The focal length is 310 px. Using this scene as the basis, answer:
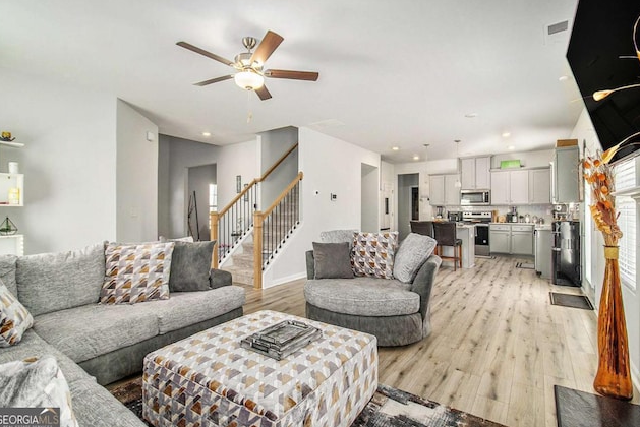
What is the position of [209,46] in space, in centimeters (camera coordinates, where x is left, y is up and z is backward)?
(100, 150, -276)

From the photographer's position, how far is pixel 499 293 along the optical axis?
14.6 ft

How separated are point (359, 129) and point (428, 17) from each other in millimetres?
3299

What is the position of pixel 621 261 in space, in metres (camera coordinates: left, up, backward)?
(-2.41, -0.39, -2.47)

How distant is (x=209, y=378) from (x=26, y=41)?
332 cm

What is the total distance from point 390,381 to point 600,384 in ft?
4.37

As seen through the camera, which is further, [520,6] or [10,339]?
[520,6]

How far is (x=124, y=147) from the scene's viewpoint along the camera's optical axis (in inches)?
165

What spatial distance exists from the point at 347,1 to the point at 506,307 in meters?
3.74

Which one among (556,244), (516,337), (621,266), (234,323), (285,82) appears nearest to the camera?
(234,323)

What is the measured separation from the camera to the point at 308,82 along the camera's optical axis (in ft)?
11.5

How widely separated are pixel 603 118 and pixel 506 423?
6.03 ft

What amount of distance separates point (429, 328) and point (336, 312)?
91 cm

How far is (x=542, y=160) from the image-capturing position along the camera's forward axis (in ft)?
24.5

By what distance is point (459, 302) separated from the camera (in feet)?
13.1

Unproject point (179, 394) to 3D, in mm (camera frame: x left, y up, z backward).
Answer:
(662, -855, -1458)

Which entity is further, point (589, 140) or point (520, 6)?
point (589, 140)

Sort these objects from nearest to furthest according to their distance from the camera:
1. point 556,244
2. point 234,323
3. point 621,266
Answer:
point 234,323
point 621,266
point 556,244

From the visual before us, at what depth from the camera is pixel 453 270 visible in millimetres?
6027

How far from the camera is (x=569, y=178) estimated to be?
4.68 metres

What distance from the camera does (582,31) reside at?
6.21 ft

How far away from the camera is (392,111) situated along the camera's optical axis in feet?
14.9

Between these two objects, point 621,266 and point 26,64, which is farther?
point 26,64
